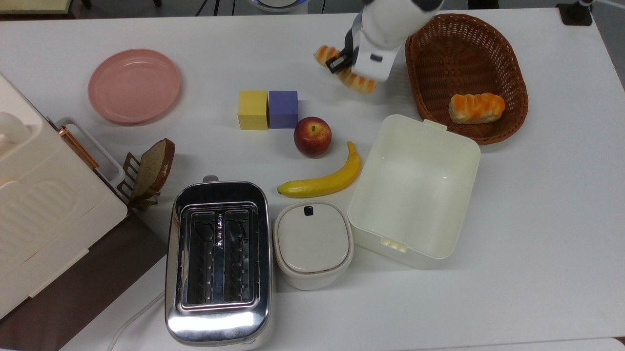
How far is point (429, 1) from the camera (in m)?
0.605
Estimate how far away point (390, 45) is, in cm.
71.5
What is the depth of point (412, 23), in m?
0.635
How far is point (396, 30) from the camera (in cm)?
65.8
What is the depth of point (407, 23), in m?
0.636
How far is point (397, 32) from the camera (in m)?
0.663
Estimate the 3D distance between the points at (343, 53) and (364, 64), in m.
0.107
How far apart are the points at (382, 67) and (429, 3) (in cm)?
14.8
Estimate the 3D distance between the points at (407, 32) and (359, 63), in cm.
9.9
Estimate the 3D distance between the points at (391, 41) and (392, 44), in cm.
1.0
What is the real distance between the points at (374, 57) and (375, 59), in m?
0.004
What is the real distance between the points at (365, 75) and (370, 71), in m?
0.010
